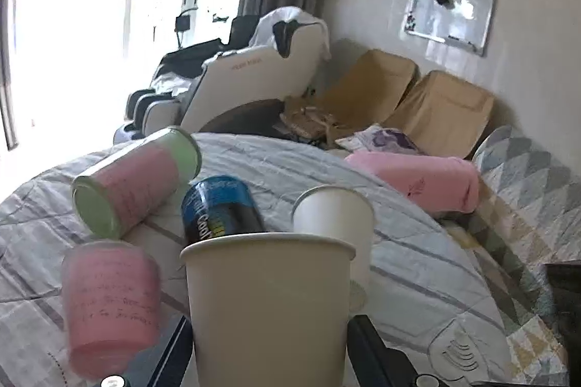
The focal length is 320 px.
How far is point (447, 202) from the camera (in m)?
0.99
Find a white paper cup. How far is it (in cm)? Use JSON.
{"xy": [267, 296], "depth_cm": 9.5}
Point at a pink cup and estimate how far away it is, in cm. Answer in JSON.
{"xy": [110, 294], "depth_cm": 15.1}
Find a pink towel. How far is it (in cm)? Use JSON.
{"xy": [438, 183], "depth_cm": 92.8}
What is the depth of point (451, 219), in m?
1.07
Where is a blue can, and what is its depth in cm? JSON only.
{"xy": [218, 206], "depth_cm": 22.2}
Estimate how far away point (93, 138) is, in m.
2.06
